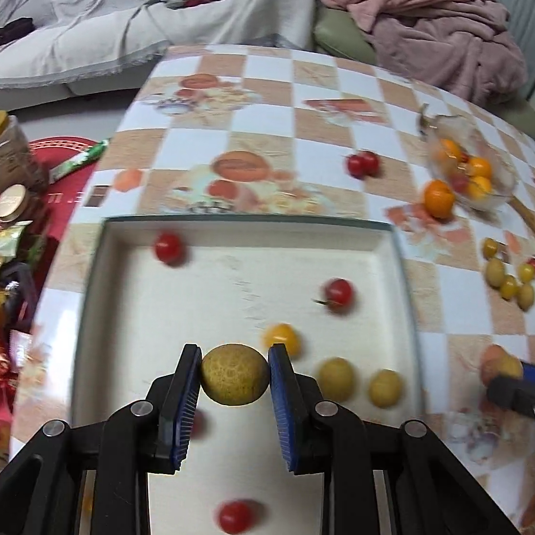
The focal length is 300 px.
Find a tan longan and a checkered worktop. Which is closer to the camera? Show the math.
Tan longan: pixel (236, 374), depth ~ 10.6 cm
Checkered worktop: pixel (270, 88), depth ~ 31.6 cm
Depths: 10.6 < 31.6
Closer: tan longan
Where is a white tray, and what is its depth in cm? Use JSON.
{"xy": [400, 256], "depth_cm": 18.2}
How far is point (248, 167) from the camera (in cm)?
25.4
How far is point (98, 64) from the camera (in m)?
0.810
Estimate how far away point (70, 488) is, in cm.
5.0
